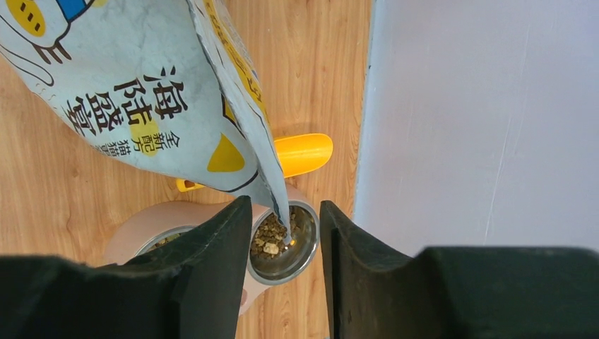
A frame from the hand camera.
Side offset from my fingertips to the yellow scoop?
Right: 0.017 metres
Teleop check — nudging the hand 0.5 metres forward, would it still be short of the yellow scoop? (Y/N)
N
